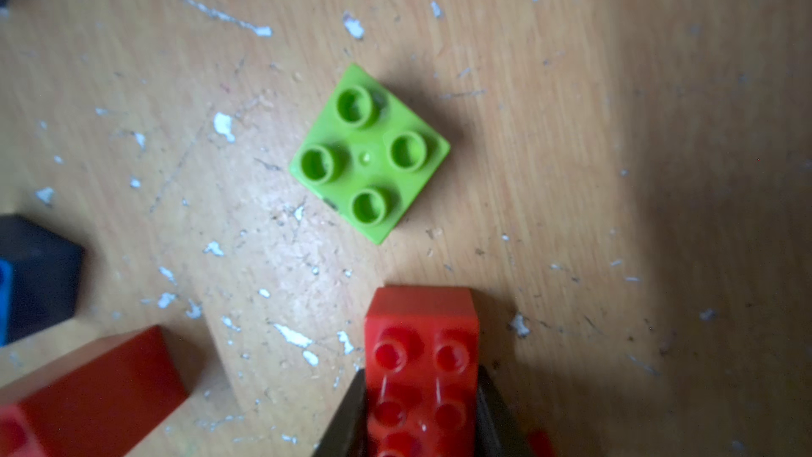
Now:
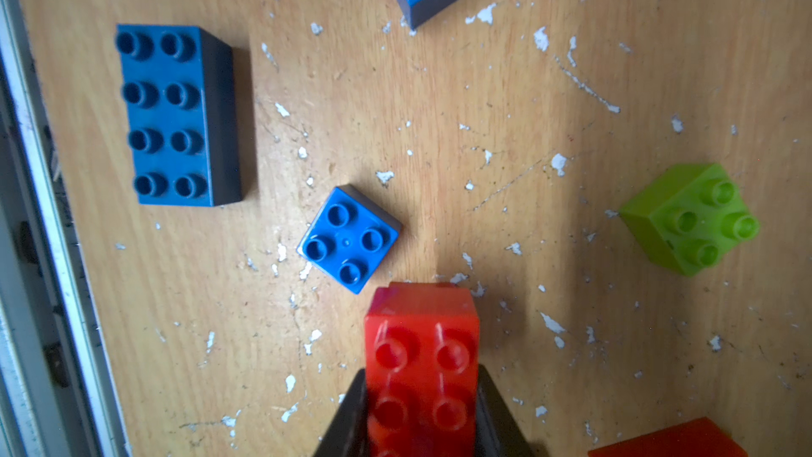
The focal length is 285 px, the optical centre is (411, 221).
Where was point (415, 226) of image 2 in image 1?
[98, 246]
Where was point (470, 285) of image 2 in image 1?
[183, 305]
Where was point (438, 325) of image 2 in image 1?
moved
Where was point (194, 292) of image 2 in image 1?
out of view
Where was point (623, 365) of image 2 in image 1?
hidden
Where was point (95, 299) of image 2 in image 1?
out of view
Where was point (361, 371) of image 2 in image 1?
on the gripper
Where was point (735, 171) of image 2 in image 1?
[462, 69]
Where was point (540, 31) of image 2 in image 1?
out of view
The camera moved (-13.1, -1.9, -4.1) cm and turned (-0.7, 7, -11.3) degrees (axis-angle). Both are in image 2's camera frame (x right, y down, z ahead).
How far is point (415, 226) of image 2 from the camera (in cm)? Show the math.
Match in image 1: (98, 246)
Lens distortion: small
With the camera's turn undone = (98, 246) rotated by (0.7, -7, 11.3) degrees = (11, 171)
Disparity in x = 11 - 415 = -404 px
Pixels from centre = 11 - 411 = -400 px
Depth = (focal length * move right - pixels from centre * move ahead) / disparity = (285 * (-13.1) - (-400) * (-4.1)) / (-404) = (-3733.5 - 1640) / (-404) = -5373.5 / (-404) = 13.3 cm
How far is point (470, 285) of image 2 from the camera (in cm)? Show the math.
Match in image 1: (183, 305)
Lens distortion: small
With the camera's turn undone = (183, 305) rotated by (0.7, -7, 11.3) degrees = (106, 256)
Disparity in x = 106 - 470 = -364 px
Pixels from centre = 106 - 411 = -305 px
Depth = (focal length * move right - pixels from centre * move ahead) / disparity = (285 * (-13.1) - (-305) * (-4.1)) / (-364) = (-3733.5 - 1250.5) / (-364) = -4984 / (-364) = 13.7 cm
